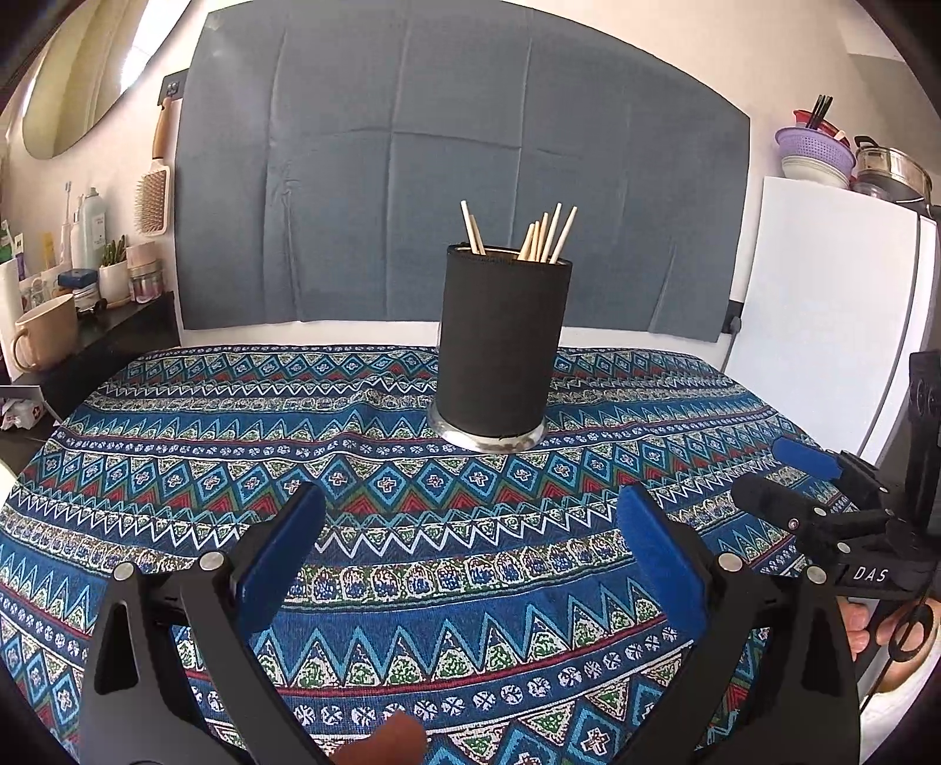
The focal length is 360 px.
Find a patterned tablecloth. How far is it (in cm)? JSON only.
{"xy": [177, 448], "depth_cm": 24.6}
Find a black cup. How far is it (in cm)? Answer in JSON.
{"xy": [500, 348], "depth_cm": 28.3}
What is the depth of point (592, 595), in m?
0.19
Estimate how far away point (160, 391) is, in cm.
31.8
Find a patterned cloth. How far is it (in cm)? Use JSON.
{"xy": [412, 530], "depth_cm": 22.7}
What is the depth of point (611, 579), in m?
0.20
